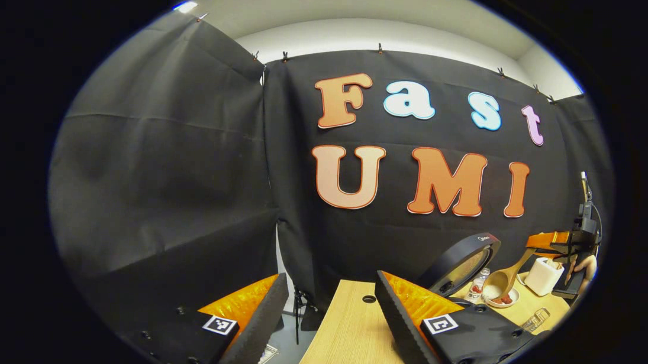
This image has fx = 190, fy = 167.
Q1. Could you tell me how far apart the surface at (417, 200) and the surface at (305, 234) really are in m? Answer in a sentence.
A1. The direct distance between the surface at (417, 200) and the surface at (305, 234) works out to 0.614m.

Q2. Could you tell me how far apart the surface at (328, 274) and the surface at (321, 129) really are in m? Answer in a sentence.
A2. The direct distance between the surface at (328, 274) and the surface at (321, 129) works out to 0.877m.

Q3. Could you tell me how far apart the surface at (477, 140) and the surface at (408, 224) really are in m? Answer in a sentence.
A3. The direct distance between the surface at (477, 140) and the surface at (408, 224) works out to 0.546m.

